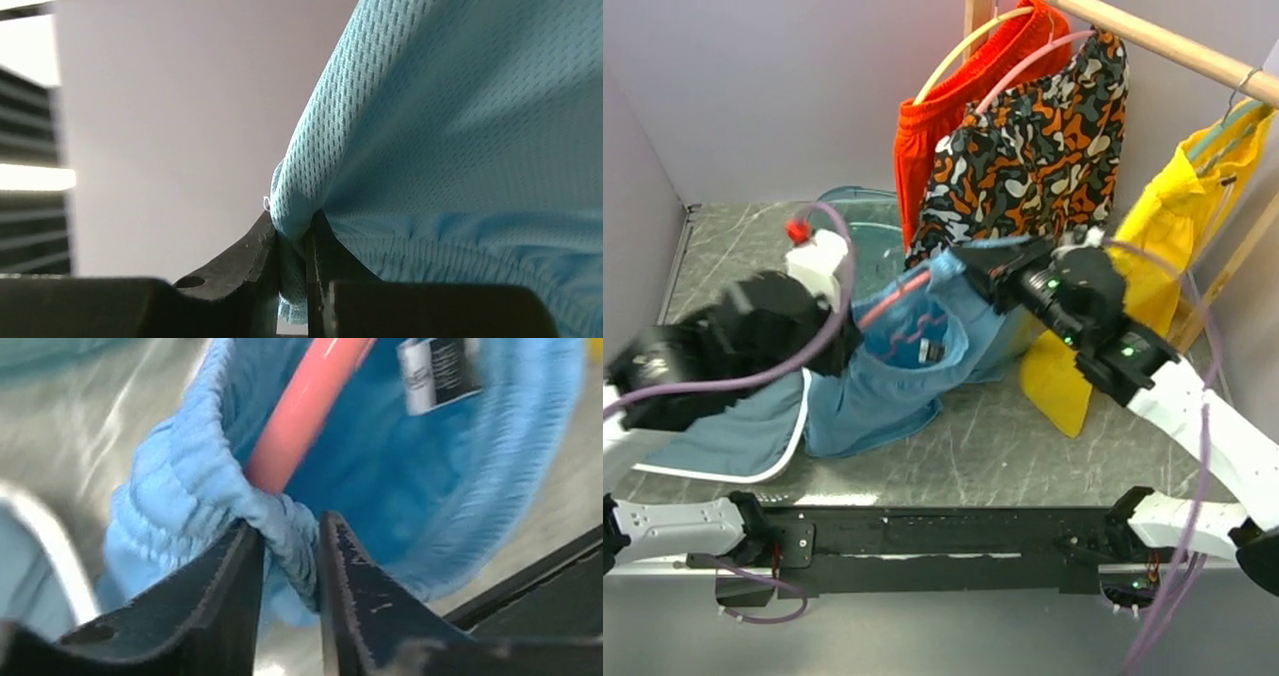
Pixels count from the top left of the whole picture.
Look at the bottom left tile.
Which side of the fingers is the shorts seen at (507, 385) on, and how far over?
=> 80 millimeters right
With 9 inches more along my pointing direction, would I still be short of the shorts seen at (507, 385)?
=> no
